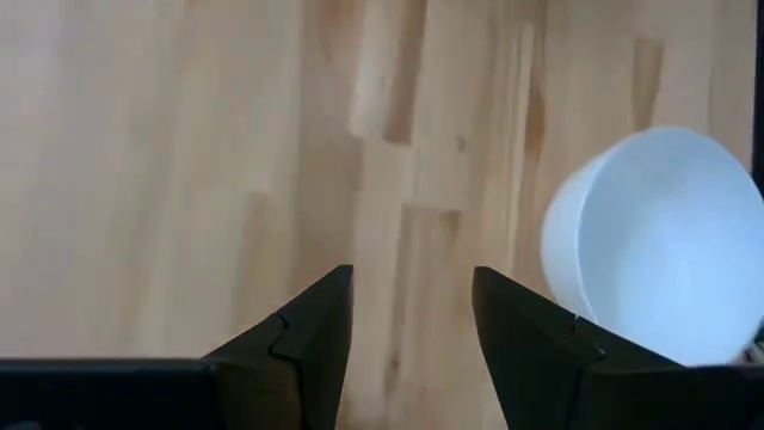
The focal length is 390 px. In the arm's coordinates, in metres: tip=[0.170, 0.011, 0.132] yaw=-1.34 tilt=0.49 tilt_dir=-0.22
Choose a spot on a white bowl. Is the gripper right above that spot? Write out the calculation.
White bowl: at (653, 233)
Going straight down, the gripper lands at: (350, 266)
Gap right in the picture ≈ 0.247 m
Gap up in the picture ≈ 0.024 m
Picture right, in the arm's axes = (cos(yaw), sin(yaw)) = (cos(-1.34), sin(-1.34)) = (0.229, -0.973)
Picture up, in the arm's axes = (-sin(yaw), cos(yaw)) = (0.973, 0.229)
Move = gap right · picture right + gap up · picture up = 0.247 · (0.229, -0.973) + 0.024 · (0.973, 0.229) = (0.080, -0.235) m
Target = tip + move = (0.170, 0.011) + (0.080, -0.235) = (0.250, -0.224) m
Length of the move = √(0.080² + (-0.235)²) = 0.248 m
Lined up (within 0.02 m)? 0.248 ≥ 0.02, so no
